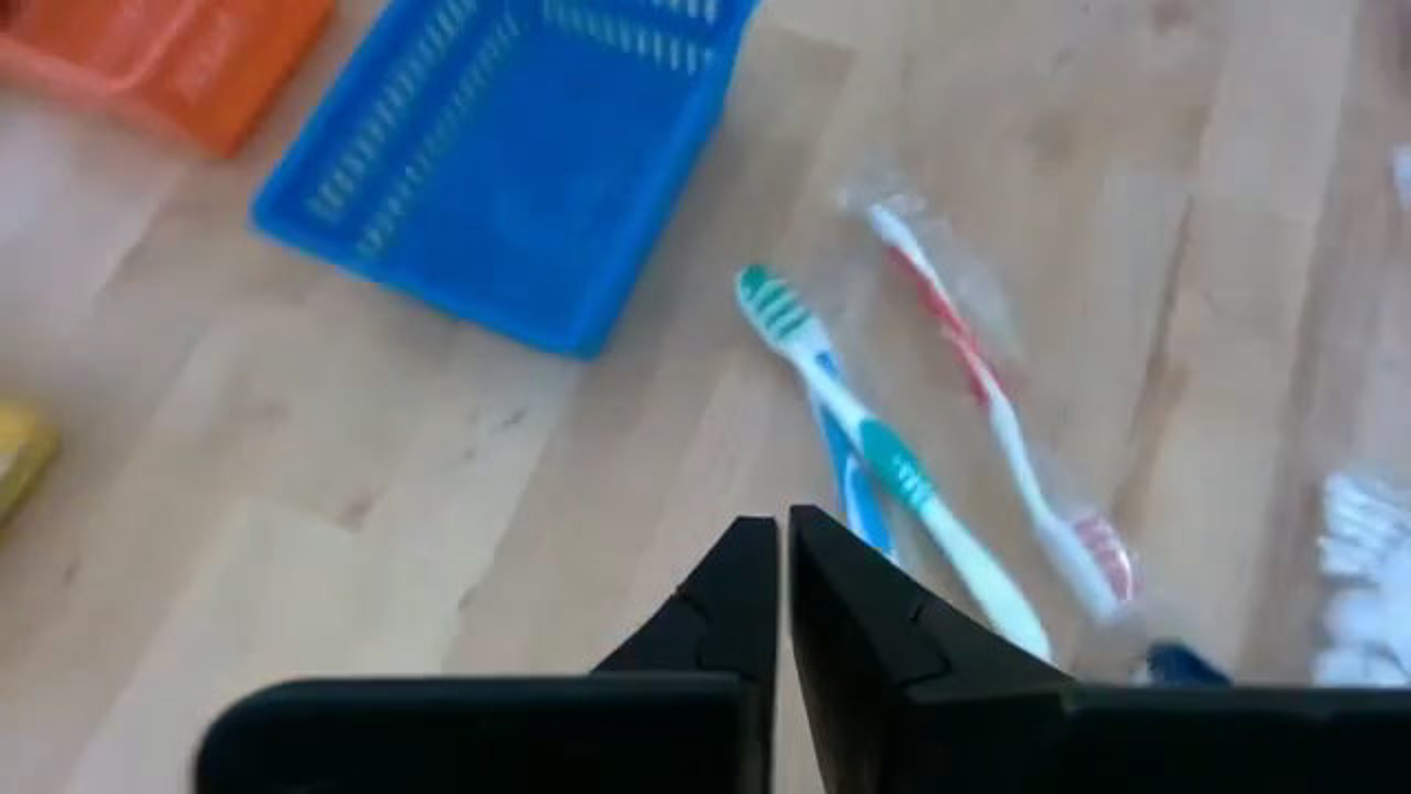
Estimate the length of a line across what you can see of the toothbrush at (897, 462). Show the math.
Physical size ≈ 15.9 cm
Opposite edges: (743, 270), (1051, 654)
Size in pixels = √((1051 − 743)² + (654 − 270)²) = 492 px
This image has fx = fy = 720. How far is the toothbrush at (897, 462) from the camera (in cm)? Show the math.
Depth = focal length × physical size / size in pixels = 720 × 15.9 / 492 = 23.3 cm
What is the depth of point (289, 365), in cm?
25.6
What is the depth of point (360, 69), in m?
0.223
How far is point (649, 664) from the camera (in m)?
0.060
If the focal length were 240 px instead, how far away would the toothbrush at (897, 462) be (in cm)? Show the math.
Depth = focal length × physical size / size in pixels = 240 × 15.9 / 492 = 7.8 cm
